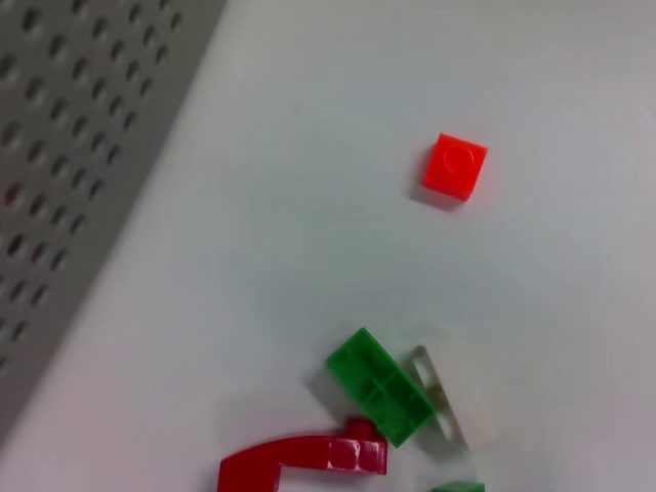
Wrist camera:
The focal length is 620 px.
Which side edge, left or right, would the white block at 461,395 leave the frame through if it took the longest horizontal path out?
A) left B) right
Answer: A
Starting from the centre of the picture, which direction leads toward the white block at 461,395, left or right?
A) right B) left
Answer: A
